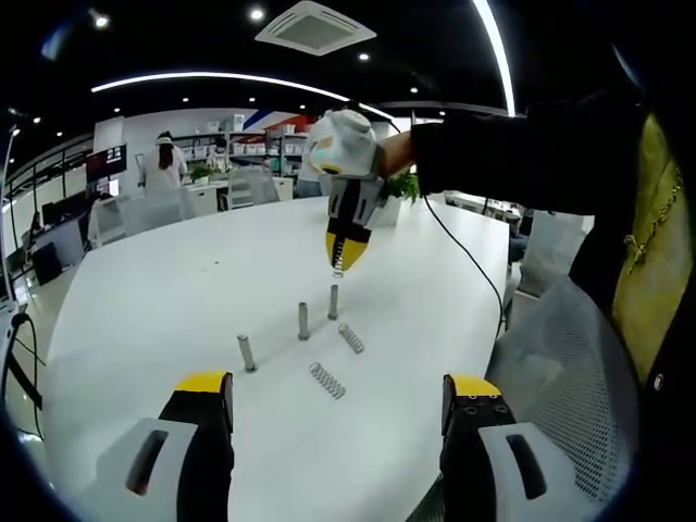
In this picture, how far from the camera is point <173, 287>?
It's about 397mm away.
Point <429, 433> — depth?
Estimated at 191mm.
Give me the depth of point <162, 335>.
275mm from the camera.
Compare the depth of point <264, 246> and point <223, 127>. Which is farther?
Point <223, 127> sits farther back.
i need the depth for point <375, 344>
The depth is 321mm.
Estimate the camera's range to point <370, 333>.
Maybe 341mm.
